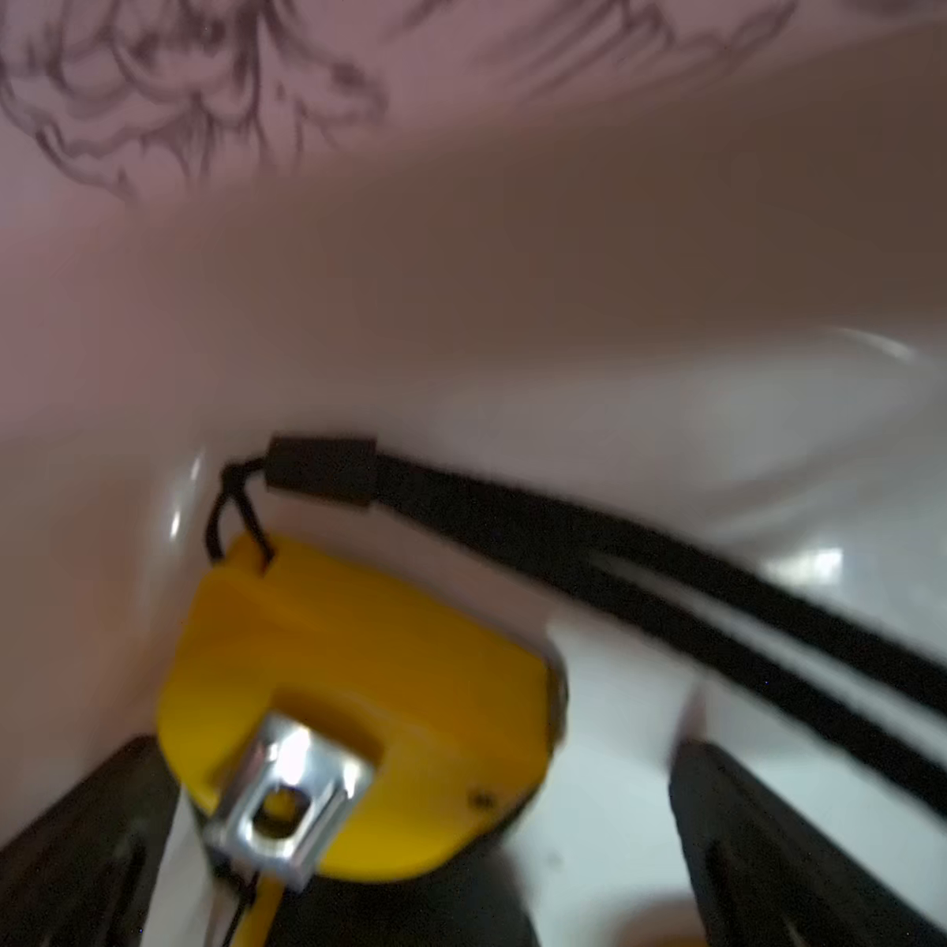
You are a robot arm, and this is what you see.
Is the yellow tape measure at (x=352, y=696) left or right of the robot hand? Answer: left
